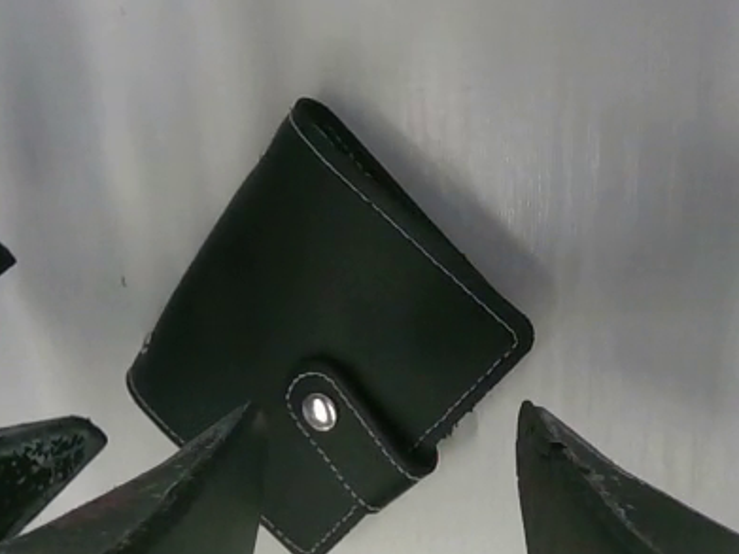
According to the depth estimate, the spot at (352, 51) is 17.4 cm from the camera.
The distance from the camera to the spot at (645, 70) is 14.2 cm.
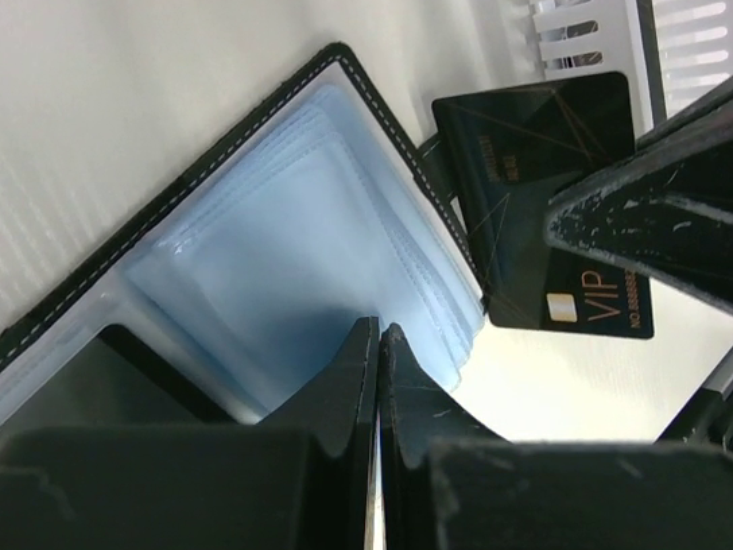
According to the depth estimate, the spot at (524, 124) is 14.0 cm from the camera.
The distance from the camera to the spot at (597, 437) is 25.2 cm.
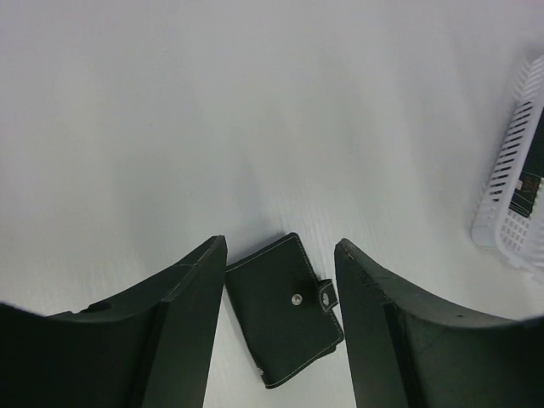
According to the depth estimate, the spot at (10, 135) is 24.3 cm from the camera.
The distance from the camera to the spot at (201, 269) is 10.7 cm.
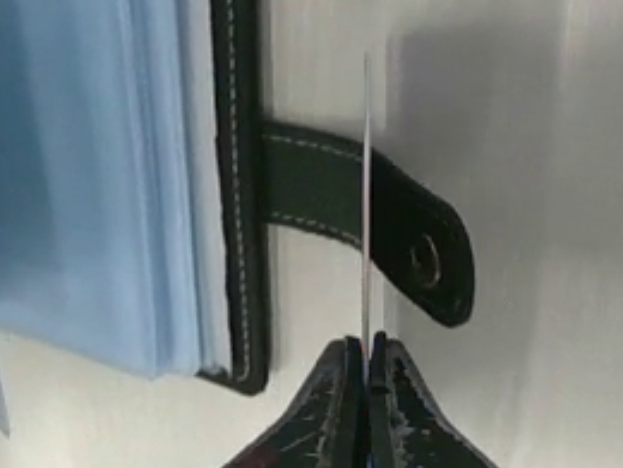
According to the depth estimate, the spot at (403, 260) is 17.7 cm from the camera.
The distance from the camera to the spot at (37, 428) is 26.3 cm.
